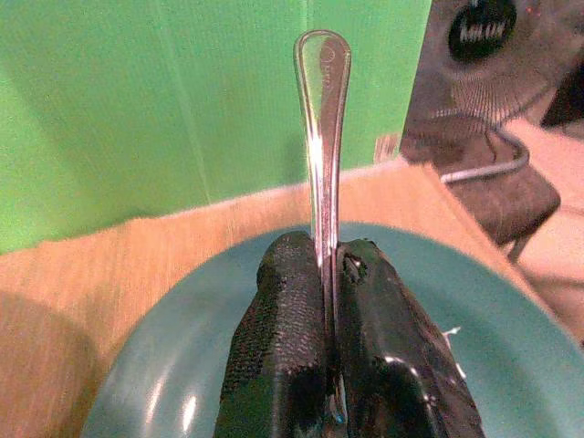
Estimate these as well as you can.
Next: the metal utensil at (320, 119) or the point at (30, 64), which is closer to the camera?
That's the metal utensil at (320, 119).
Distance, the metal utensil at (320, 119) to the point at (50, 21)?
approx 16.4cm
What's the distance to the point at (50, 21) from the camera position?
Estimated at 18.2cm.
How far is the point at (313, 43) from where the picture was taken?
I'd estimate 11.5cm.
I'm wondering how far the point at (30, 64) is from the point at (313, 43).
16.6cm or so.
